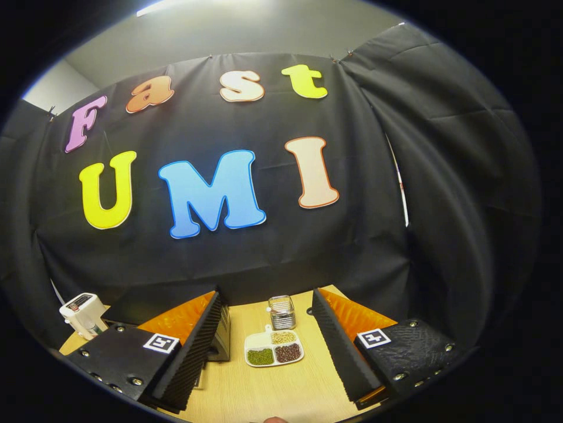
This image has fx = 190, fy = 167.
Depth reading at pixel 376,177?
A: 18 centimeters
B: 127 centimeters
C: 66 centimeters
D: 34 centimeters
C
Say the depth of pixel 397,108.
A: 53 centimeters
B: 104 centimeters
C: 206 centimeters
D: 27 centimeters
A
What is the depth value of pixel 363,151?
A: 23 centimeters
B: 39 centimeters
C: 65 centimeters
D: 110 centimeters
C
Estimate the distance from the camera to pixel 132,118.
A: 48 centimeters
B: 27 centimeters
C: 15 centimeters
A
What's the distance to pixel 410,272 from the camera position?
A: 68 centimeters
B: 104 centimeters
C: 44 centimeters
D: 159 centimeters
A
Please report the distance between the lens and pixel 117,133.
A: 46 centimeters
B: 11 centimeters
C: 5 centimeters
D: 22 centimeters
A
